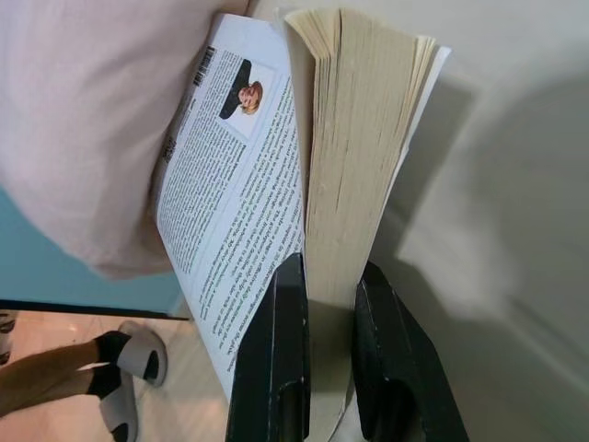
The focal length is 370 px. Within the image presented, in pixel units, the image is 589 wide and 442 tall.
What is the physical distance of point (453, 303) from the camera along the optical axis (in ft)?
0.316

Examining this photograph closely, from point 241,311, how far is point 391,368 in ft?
0.242

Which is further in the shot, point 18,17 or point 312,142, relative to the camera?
point 18,17

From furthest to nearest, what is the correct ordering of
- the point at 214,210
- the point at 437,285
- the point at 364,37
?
the point at 214,210
the point at 437,285
the point at 364,37

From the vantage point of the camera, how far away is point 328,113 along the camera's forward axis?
0.074m

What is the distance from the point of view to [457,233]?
0.099 metres

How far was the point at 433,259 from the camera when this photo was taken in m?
0.102

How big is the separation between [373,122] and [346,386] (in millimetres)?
64

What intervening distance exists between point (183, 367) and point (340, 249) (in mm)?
1021

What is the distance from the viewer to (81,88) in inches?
7.95

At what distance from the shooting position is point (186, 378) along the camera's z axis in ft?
3.125

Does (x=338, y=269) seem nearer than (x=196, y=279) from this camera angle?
Yes

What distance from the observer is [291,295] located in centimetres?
7.8

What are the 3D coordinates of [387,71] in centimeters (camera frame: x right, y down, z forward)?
(1.8, -2.9, 7.4)

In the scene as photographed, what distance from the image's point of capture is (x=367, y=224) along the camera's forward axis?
8.0 centimetres

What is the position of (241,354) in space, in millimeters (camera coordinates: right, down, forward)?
(-10, 26, 69)

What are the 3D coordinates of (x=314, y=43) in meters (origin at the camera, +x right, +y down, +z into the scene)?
(0.004, -0.033, 0.071)

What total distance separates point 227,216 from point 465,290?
0.091 meters

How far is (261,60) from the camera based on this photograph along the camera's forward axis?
16.1cm

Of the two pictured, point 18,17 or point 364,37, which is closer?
point 364,37

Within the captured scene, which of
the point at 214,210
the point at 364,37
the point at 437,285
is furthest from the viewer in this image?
the point at 214,210

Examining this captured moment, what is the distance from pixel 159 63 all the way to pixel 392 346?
211mm

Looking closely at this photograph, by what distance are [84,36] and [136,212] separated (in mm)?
111
